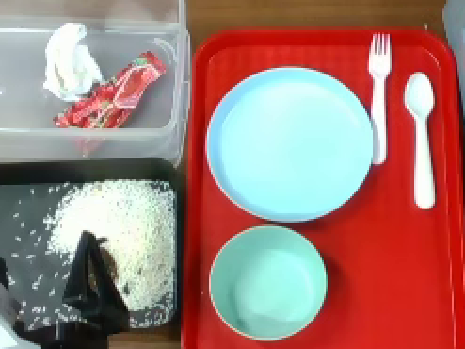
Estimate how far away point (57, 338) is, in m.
0.67
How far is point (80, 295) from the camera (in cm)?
67.4
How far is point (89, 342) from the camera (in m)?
0.70
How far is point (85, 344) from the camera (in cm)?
69.2
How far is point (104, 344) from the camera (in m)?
0.72
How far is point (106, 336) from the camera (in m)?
0.73
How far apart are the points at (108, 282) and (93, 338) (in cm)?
4.9
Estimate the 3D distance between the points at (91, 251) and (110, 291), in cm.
3.8
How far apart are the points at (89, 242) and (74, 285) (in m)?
0.06
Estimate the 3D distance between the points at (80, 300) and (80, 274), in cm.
2.5
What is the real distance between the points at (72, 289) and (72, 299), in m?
0.01
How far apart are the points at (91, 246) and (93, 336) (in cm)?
7.6
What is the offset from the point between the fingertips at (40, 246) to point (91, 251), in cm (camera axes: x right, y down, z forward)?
4.9, 0.4, -1.8
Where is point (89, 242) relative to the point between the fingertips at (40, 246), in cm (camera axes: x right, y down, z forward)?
4.8, -0.4, -2.2
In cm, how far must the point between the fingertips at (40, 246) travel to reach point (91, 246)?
5.4
